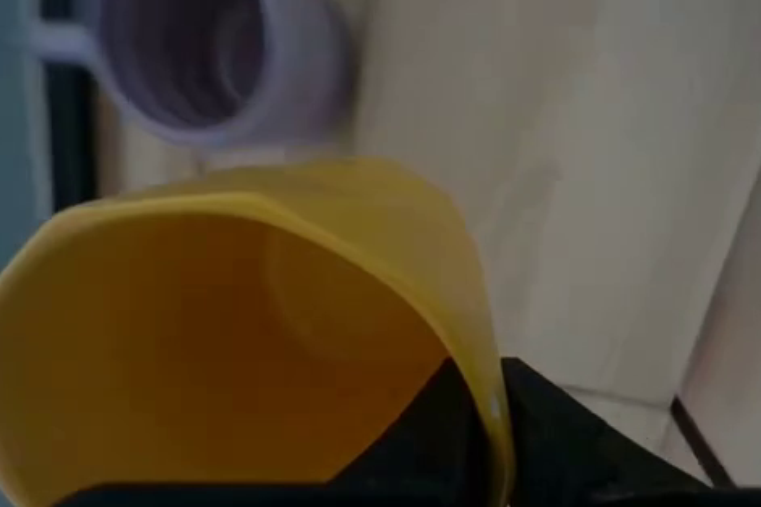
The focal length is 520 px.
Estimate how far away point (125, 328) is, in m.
0.113
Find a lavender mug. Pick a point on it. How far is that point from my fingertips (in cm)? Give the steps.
Where the fingertips would meet: at (491, 386), depth: about 11.0 cm
Lavender mug: at (225, 71), depth: about 26.9 cm
Ahead = object depth - fingertip depth = 26.9 - 11.0 = 15.9 cm
Right of the fingertips: about -12.3 cm
Down from the fingertips: about -13.5 cm
Straight-line distance = sqrt(ahead^2 + right^2 + down^2) = sqrt(15.9^2 + (-12.3)^2 + (-13.5)^2) = 24.2 cm
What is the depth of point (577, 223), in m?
0.258
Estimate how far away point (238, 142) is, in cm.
21.0
